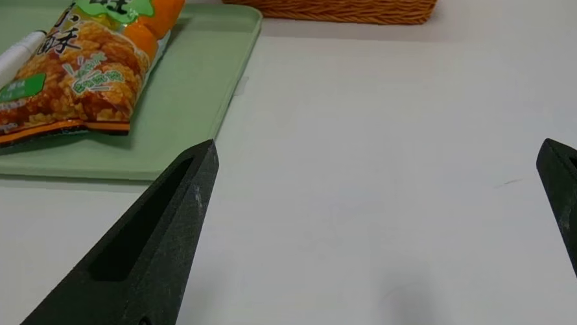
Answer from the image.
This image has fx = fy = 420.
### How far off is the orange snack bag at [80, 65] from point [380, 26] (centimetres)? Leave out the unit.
28.8

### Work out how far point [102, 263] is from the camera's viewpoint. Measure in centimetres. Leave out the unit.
8.1

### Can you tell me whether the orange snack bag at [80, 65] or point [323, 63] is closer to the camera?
orange snack bag at [80, 65]

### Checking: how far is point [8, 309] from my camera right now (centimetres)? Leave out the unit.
21.6

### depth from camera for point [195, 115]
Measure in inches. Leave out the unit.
13.0

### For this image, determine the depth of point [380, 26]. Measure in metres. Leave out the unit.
0.444

